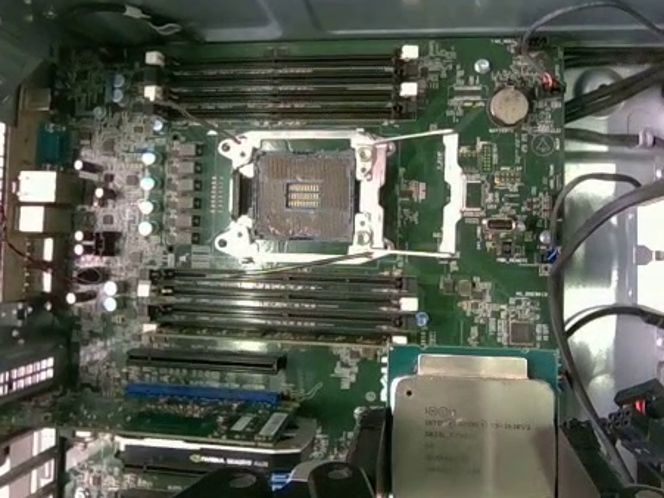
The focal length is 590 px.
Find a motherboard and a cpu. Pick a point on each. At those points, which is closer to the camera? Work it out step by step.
Motherboard: pixel (486, 209), depth: about 30.6 cm
Cpu: pixel (474, 448), depth: about 13.9 cm
Comparison: 13.9 < 30.6
Closer to the camera: cpu
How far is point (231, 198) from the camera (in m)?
0.33
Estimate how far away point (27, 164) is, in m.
0.33
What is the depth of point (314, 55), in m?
0.33
